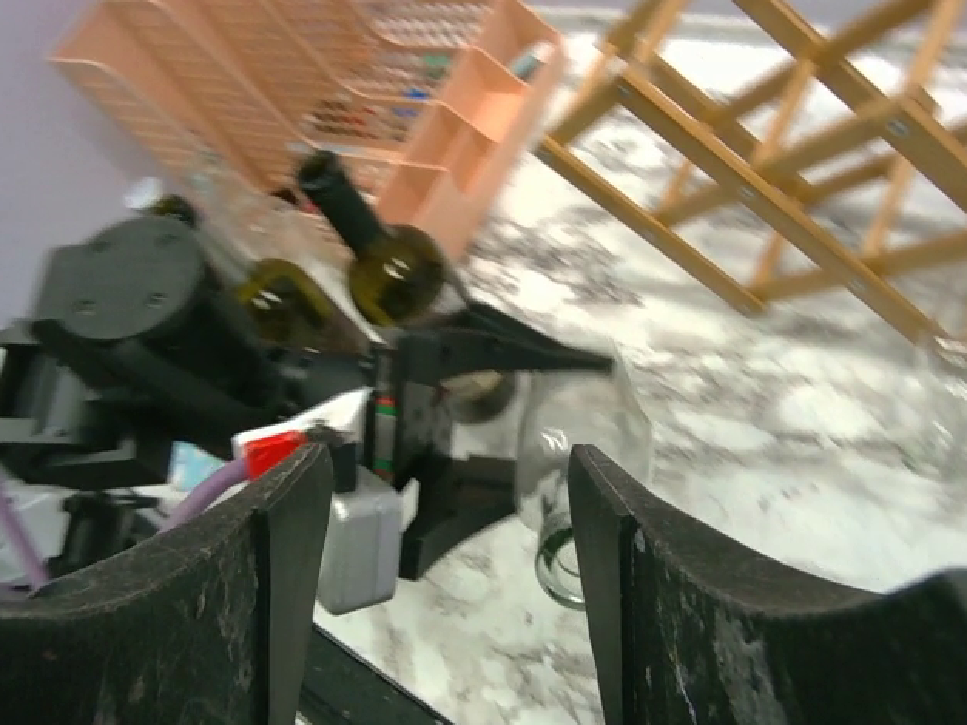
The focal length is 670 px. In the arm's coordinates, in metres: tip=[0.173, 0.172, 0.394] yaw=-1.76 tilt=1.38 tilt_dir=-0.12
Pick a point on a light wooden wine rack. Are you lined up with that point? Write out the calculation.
Light wooden wine rack: at (756, 165)
Spot straight below the gripper: (650, 645)
Offset right in the image ~ 0.117 m
Offset up in the image ~ 0.258 m
Image right, in the arm's axes = (cos(yaw), sin(yaw)) = (cos(-1.76), sin(-1.76)) = (-0.188, -0.982)
Image up, in the arm's axes = (-sin(yaw), cos(yaw)) = (0.982, -0.188)
Move = offset right * image right + offset up * image up = 0.117 * (-0.188, -0.982) + 0.258 * (0.982, -0.188) = (0.231, -0.163) m
Target = tip + move = (0.173, 0.172) + (0.231, -0.163) = (0.404, 0.009) m
Length of the move = sqrt(0.231**2 + (-0.163)**2) = 0.283 m
Lined up (within 0.02 m)? 0.283 >= 0.02, so no
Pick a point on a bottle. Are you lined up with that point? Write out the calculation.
Bottle: at (401, 278)
Spot straight below the gripper: (650, 645)
Offset right in the image ~ -0.111 m
Offset up in the image ~ 0.207 m
Image right, in the arm's axes = (cos(yaw), sin(yaw)) = (cos(-1.76), sin(-1.76)) = (-0.188, -0.982)
Image up, in the arm's axes = (-sin(yaw), cos(yaw)) = (0.982, -0.188)
Move = offset right * image right + offset up * image up = -0.111 * (-0.188, -0.982) + 0.207 * (0.982, -0.188) = (0.224, 0.070) m
Target = tip + move = (0.173, 0.172) + (0.224, 0.070) = (0.397, 0.242) m
Length of the move = sqrt(0.224**2 + 0.070**2) = 0.235 m
Lined up (within 0.02 m)? 0.235 >= 0.02, so no
